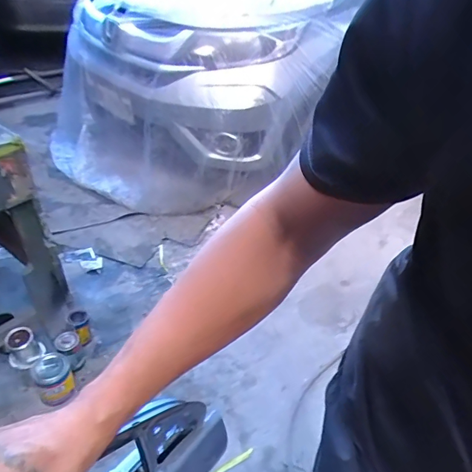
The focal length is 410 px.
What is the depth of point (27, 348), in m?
1.224
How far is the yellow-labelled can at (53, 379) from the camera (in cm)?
129.1
